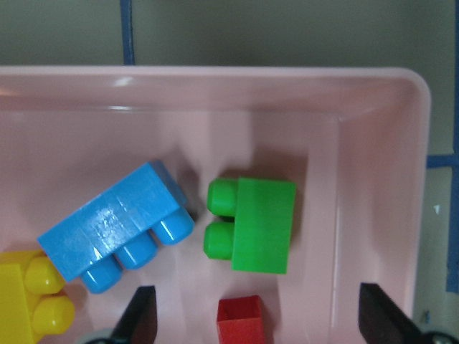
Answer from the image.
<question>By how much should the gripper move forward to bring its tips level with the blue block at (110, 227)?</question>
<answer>6.1 centimetres</answer>
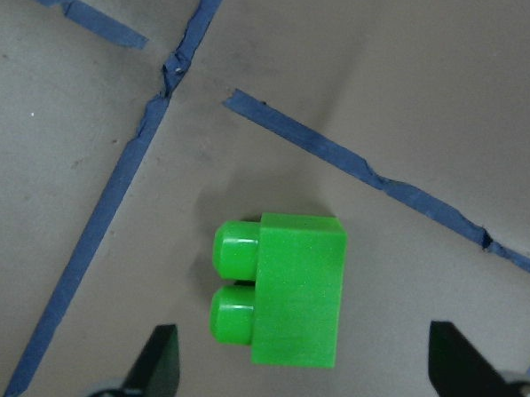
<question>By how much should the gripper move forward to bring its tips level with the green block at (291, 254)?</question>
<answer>1.6 centimetres</answer>
